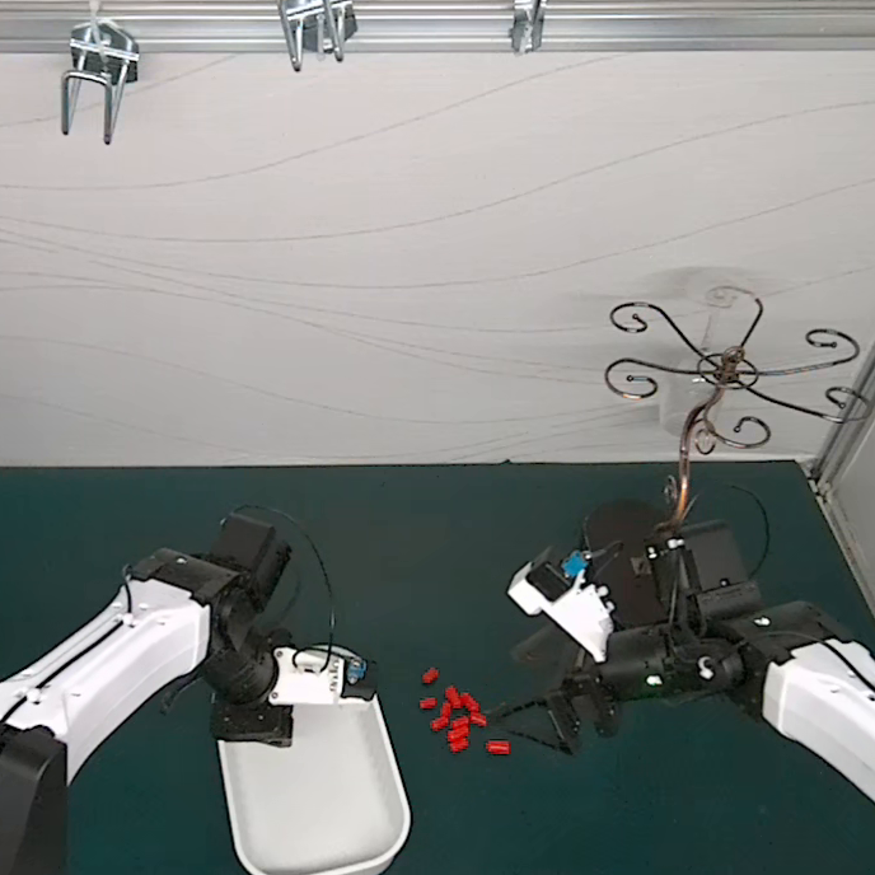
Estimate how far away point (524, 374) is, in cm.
119.3
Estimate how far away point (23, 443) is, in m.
1.227
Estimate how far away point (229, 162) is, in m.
0.938
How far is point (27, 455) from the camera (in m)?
1.234
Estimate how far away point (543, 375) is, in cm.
121.0
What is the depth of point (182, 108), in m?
0.889
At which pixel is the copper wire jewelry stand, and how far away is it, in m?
(729, 379), 0.883 m
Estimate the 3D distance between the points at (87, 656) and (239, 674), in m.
0.217
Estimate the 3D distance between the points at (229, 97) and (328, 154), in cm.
11.1
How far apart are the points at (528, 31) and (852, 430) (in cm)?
69.5
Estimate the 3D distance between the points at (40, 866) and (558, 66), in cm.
80.7
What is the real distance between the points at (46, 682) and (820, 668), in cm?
47.8
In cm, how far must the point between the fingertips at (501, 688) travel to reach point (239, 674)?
23.1
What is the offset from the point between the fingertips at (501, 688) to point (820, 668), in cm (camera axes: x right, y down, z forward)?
16.7, -4.5, -22.8
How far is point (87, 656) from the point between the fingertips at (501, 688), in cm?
39.0
